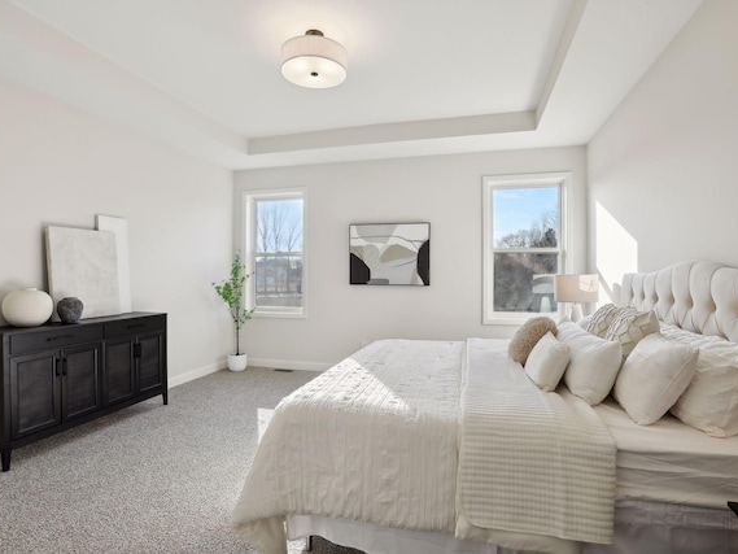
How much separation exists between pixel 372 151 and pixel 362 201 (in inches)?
25.6

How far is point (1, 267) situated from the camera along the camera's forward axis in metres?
2.85

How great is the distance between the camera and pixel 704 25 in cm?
196

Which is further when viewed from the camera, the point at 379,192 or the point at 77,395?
the point at 379,192

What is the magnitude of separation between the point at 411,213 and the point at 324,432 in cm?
338

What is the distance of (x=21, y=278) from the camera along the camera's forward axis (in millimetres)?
2970

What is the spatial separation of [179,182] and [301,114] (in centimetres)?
164

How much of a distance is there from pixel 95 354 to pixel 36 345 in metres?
0.45

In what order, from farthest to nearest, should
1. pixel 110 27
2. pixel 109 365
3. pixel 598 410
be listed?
pixel 109 365 → pixel 110 27 → pixel 598 410

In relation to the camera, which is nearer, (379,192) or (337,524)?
(337,524)

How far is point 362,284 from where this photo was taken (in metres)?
4.80

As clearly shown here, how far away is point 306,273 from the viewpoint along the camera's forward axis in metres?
5.00

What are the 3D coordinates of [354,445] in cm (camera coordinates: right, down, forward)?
(-6, 68, 160)

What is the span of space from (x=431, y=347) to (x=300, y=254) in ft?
8.71

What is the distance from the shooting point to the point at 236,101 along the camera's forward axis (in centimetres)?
363

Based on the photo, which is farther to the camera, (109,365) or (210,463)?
(109,365)

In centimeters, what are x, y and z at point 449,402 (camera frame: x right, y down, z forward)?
(36, 56, 175)

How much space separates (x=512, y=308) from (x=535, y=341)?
86.1 inches

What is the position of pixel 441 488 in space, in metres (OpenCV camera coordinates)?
(0.28, 0.80, 1.49)

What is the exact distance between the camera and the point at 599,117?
3391mm

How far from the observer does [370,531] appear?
5.22 ft

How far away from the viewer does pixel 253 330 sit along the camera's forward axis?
5.26 m

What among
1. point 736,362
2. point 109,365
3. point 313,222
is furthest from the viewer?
point 313,222
